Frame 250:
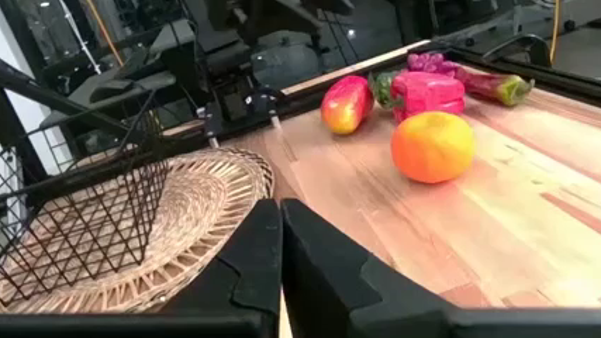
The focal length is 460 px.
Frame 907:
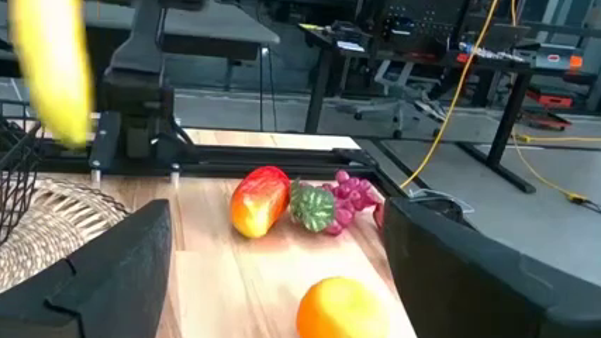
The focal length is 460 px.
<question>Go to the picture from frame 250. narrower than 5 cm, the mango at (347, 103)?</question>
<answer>No.</answer>
